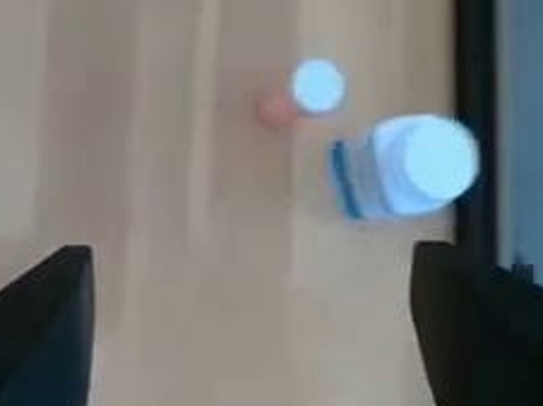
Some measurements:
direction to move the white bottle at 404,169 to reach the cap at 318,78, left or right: left
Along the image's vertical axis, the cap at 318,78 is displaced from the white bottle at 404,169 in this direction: up.
